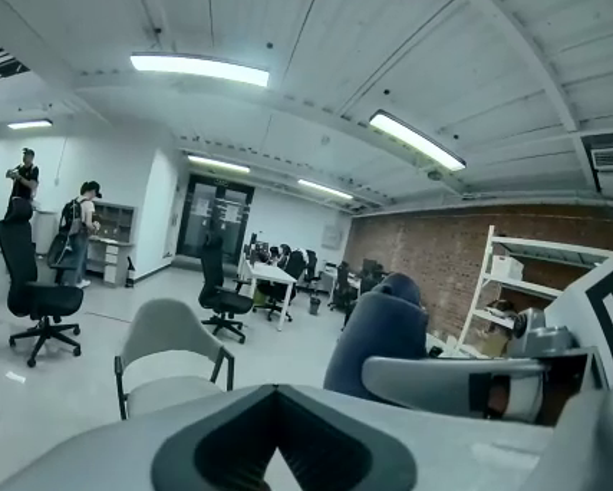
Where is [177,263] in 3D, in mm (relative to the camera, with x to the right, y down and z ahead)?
(-3284, 392, 4916)

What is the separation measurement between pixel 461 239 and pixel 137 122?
5695 mm

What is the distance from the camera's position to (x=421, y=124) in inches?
90.71

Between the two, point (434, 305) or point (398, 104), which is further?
point (434, 305)

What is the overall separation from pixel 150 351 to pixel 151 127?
385.0 centimetres

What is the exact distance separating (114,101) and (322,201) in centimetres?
452.4

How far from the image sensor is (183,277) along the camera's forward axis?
13.985ft

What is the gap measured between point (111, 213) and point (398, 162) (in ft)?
15.489

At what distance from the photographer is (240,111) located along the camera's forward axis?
277.3 cm

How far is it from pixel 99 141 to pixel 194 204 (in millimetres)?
2564

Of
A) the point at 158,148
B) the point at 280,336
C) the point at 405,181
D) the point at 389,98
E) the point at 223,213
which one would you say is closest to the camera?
the point at 389,98

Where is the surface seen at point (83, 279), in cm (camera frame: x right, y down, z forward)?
(-354.3, 41.9, 237.9)

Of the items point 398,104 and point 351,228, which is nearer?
point 398,104

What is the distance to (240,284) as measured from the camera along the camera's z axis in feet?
8.394

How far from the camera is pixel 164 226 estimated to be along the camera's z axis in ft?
13.552

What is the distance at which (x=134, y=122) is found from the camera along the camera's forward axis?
9.316 ft

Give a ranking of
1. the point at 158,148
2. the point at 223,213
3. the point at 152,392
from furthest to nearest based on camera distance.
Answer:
the point at 223,213, the point at 158,148, the point at 152,392

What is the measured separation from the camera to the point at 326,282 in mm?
5813

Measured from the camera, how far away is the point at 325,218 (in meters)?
5.560

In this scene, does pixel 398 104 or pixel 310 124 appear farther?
pixel 310 124

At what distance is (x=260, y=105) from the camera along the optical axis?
7.471 ft

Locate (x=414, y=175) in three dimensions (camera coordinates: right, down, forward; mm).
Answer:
(1892, -1243, 3687)

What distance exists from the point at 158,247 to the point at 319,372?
4061 millimetres
